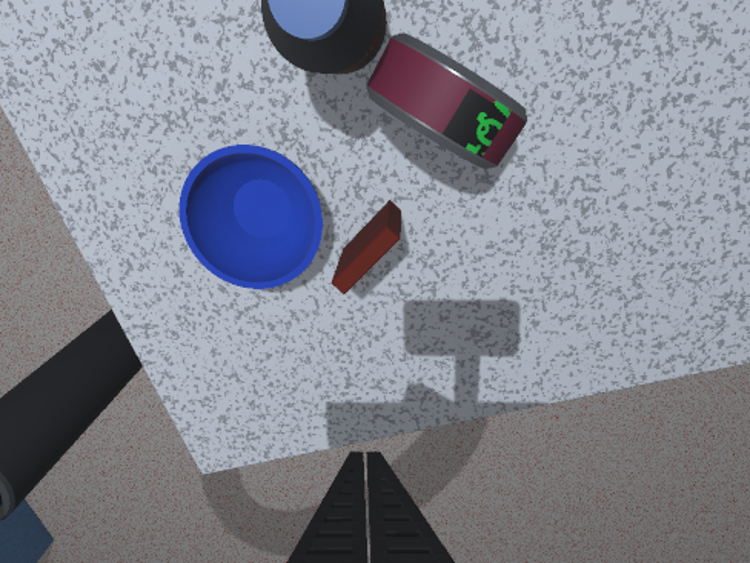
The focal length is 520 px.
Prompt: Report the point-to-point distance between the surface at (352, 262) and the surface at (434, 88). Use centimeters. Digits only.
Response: 10.1

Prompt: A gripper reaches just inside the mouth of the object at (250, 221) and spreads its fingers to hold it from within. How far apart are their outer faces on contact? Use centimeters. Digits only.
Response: 8.3

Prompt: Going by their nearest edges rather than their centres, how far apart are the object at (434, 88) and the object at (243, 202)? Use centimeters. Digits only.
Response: 5.8

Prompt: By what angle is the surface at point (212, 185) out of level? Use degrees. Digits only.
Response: 53

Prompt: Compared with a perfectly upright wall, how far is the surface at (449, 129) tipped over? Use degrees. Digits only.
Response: 84

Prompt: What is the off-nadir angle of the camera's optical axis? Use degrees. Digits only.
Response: 21

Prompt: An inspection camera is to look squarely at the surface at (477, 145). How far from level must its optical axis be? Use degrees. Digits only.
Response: 60

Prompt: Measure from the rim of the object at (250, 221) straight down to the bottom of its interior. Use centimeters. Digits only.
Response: 3.1

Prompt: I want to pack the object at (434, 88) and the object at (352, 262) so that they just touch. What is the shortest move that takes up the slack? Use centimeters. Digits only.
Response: 5.1

